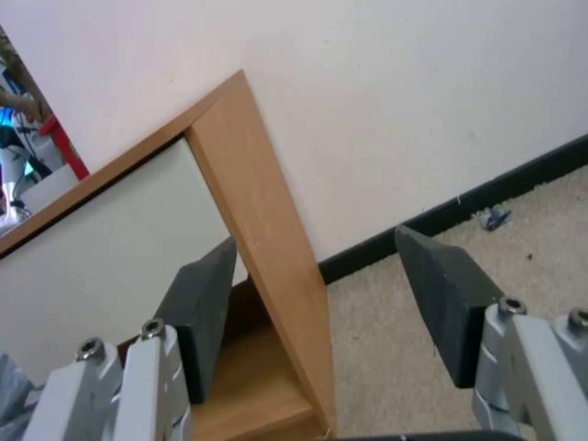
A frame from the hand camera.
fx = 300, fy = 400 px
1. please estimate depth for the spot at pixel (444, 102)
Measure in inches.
24
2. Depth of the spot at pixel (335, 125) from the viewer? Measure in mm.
644
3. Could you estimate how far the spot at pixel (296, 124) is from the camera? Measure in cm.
65
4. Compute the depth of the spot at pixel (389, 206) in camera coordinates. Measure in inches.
28
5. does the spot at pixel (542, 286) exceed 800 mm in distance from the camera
No
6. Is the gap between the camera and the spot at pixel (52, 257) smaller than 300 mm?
No
